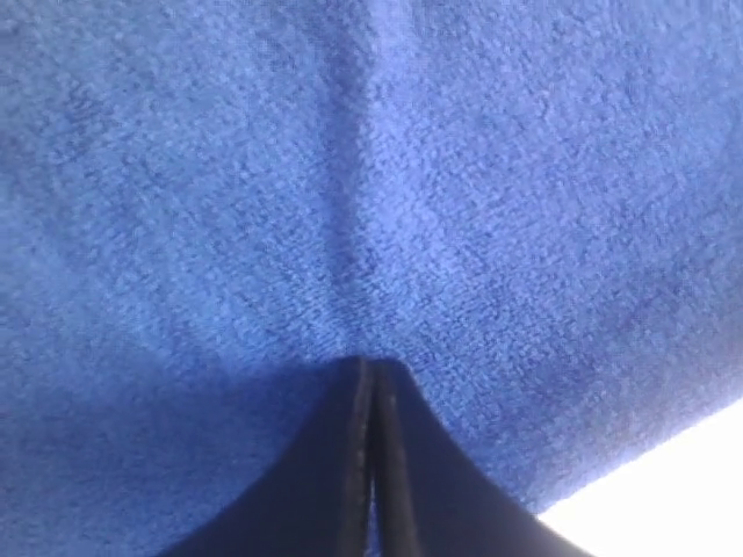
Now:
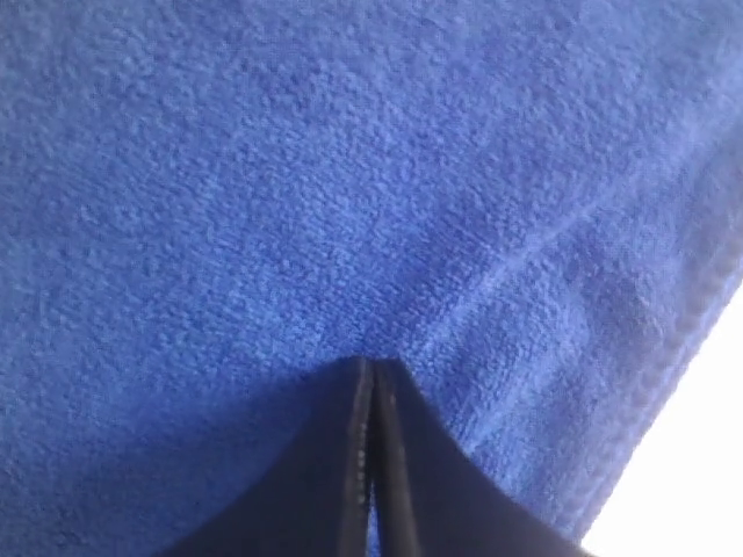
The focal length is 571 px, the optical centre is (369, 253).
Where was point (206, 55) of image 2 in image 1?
out of view
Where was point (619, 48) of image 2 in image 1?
out of view
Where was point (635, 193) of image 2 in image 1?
out of view
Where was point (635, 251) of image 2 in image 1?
out of view
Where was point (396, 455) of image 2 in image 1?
on the gripper
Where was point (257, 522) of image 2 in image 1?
on the gripper
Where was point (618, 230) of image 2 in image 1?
out of view
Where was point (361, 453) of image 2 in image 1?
on the gripper
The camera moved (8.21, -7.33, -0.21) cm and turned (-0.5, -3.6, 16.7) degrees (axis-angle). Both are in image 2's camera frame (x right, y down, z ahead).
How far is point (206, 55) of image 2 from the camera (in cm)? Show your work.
Same point in image 1: out of view, so can't triangulate
Estimated depth ≈ 9.6 cm
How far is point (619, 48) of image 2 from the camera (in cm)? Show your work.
Same point in image 1: out of view, so can't triangulate
Estimated depth ≈ 11.5 cm
